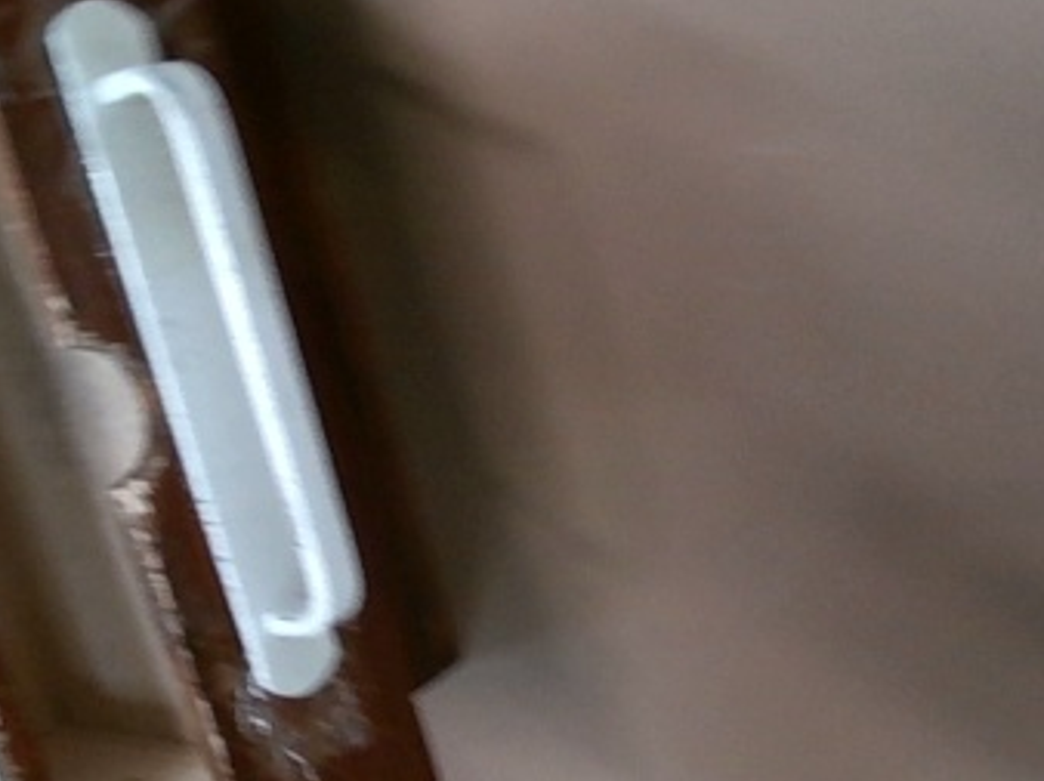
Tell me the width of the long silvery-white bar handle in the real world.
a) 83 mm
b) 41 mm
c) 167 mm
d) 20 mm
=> b
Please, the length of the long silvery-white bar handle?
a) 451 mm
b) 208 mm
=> b
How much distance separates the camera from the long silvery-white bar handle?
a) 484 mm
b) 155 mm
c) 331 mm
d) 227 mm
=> c
